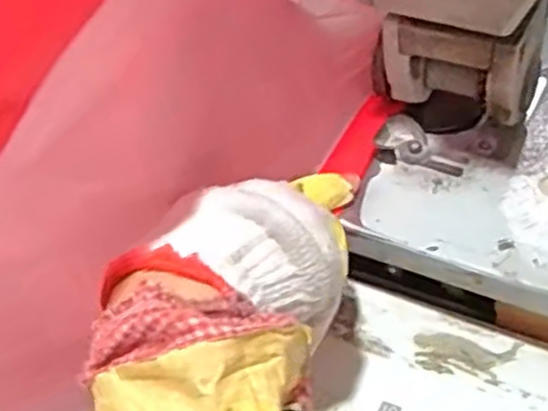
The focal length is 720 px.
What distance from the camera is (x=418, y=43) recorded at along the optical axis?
36.0 centimetres

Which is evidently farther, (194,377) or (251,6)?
(251,6)

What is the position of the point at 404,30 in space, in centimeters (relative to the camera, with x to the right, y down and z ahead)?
(6.6, -8.8, 36.1)

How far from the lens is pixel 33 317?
0.347 m

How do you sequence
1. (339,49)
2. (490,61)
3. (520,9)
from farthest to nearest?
(339,49) → (490,61) → (520,9)

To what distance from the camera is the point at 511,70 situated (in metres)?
0.346

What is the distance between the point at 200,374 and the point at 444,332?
193 millimetres

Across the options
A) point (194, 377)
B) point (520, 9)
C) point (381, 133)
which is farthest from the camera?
point (381, 133)

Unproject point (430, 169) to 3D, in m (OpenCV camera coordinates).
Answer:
(0.086, -0.020, 0.390)

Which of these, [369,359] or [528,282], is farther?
[369,359]

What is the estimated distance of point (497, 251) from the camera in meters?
0.344

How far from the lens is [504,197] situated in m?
0.369

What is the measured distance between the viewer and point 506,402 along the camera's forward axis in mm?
345

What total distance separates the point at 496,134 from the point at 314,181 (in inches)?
4.45

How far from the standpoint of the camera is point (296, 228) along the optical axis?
11.17 inches

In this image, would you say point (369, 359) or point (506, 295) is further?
point (369, 359)

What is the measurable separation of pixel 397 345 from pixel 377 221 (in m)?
0.067

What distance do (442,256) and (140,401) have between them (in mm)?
174

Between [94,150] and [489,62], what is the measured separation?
0.203 meters

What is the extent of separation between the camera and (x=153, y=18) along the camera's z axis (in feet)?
1.332

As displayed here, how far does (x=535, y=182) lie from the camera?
0.375m

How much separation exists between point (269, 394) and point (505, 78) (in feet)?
0.682

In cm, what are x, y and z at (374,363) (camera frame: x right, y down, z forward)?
(5.2, 8.3, 37.1)
